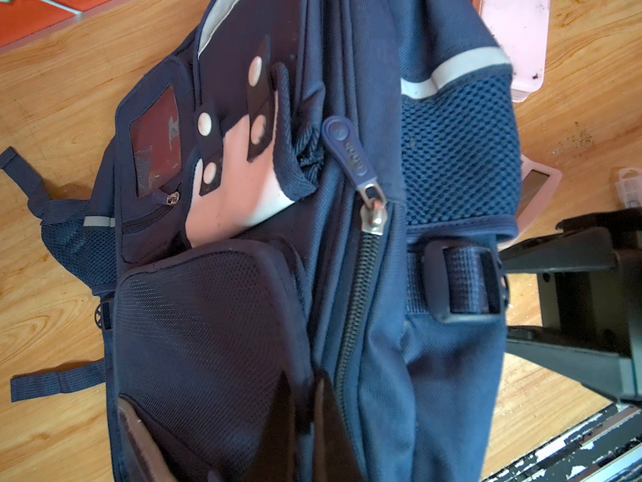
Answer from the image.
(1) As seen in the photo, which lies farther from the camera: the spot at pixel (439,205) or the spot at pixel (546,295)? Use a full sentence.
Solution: Between the spot at pixel (439,205) and the spot at pixel (546,295), the object deeper in the scene is the spot at pixel (546,295).
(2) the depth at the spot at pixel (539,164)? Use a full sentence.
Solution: Measured from the camera, the spot at pixel (539,164) is 340 millimeters away.
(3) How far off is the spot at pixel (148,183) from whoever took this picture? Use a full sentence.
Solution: In this image, the depth of the spot at pixel (148,183) is roughly 250 millimeters.
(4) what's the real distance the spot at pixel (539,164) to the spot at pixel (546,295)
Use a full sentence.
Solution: Taking depth into account, the spot at pixel (539,164) and the spot at pixel (546,295) are 205 millimeters apart.
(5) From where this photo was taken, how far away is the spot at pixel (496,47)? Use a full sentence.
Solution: Seen from the camera, the spot at pixel (496,47) lies at a depth of 112 millimeters.
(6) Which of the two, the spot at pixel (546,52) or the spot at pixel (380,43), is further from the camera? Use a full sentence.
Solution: Comparing the spot at pixel (546,52) with the spot at pixel (380,43), the object at greater depth is the spot at pixel (546,52).
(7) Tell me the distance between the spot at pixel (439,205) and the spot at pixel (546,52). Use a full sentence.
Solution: The Euclidean distance from the spot at pixel (439,205) to the spot at pixel (546,52) measures 446 millimeters.
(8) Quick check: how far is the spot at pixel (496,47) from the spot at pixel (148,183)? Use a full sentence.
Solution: Going straight from the spot at pixel (496,47) to the spot at pixel (148,183) covers 277 millimeters.
